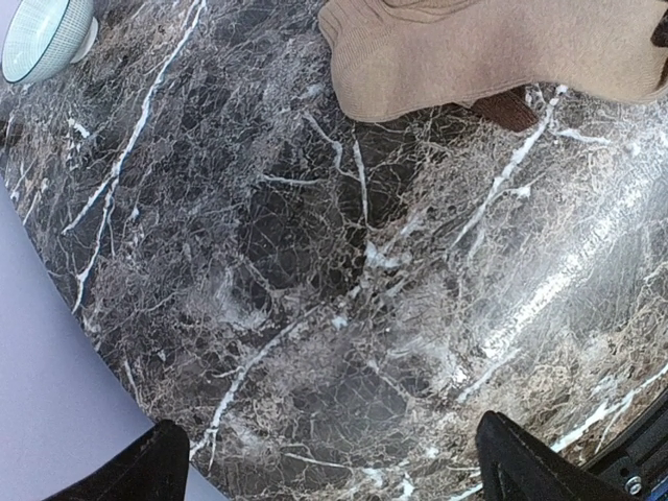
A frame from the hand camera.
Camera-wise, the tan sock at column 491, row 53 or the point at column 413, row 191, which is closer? The tan sock at column 491, row 53.
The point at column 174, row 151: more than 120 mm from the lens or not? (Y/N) Y
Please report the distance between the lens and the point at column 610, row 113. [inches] Roughly 5.8 in from the viewpoint.
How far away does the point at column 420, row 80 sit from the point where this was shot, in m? Somewhere near 0.140 m.
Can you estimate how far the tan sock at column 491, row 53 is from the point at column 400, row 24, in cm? Roughly 5.9 cm in a straight line.
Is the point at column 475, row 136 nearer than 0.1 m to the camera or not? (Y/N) N
